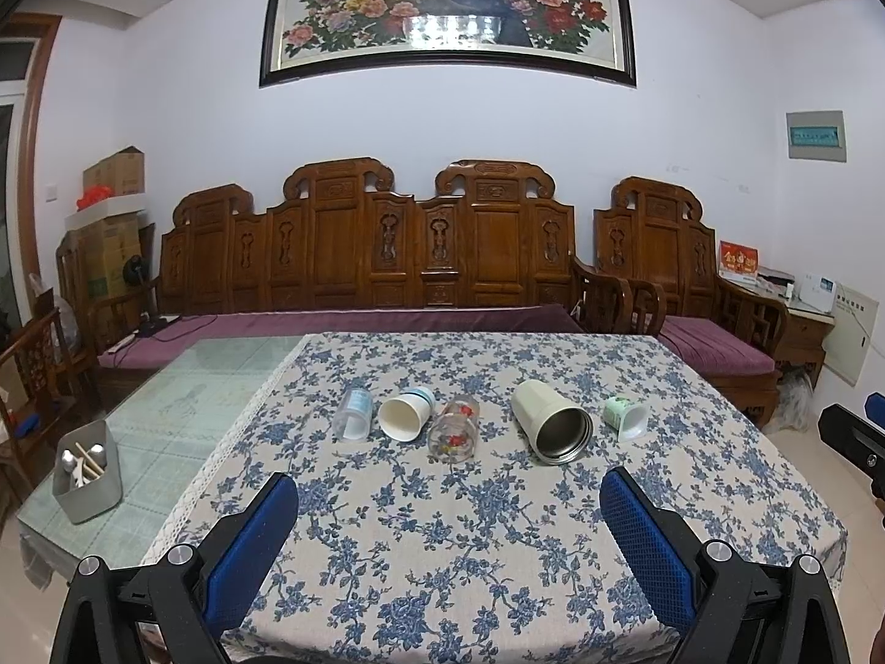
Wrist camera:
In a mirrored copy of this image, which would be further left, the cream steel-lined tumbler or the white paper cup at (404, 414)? the cream steel-lined tumbler
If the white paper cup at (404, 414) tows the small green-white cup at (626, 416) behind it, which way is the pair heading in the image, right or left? left
